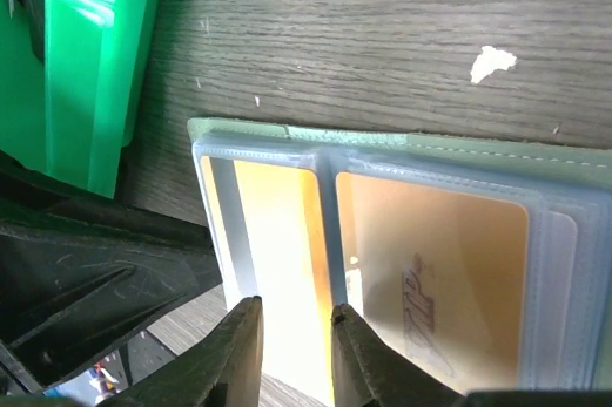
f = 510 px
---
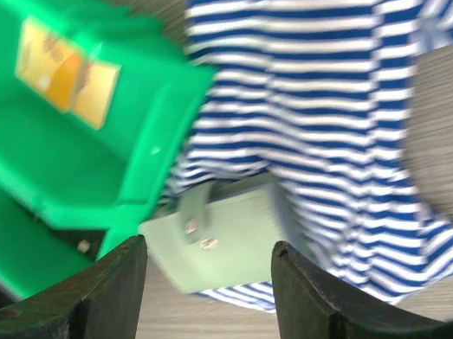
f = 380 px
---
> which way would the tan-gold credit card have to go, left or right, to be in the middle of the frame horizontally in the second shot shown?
Right
